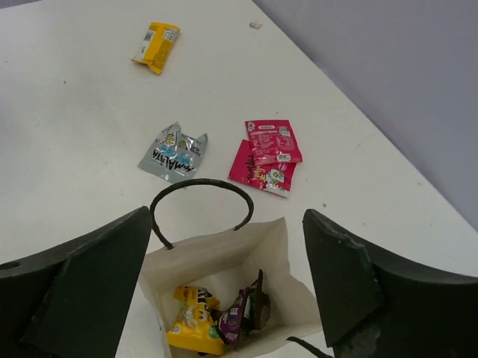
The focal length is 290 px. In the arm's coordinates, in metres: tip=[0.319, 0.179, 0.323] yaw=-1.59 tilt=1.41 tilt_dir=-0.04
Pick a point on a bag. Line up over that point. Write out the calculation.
Bag: pixel (190, 264)
Spot straight below the gripper: (203, 294)
Error right in the picture ≈ -0.018 m
Error up in the picture ≈ 0.017 m
Picture right, in the arm's axes = (cos(yaw), sin(yaw)) = (cos(-1.59), sin(-1.59)) = (-0.019, -1.000)
Picture up, in the arm's axes = (-sin(yaw), cos(yaw)) = (1.000, -0.019)
Move = error right × picture right + error up × picture up = -0.018 × (-0.019, -1.000) + 0.017 × (1.000, -0.019) = (0.017, 0.018) m
Target = tip + move = (0.319, 0.179) + (0.017, 0.018) = (0.336, 0.197) m
Distance to move = √(0.017² + 0.018²) = 0.025 m
Lined up already (within 0.02 m)? 0.025 ≥ 0.02, so no
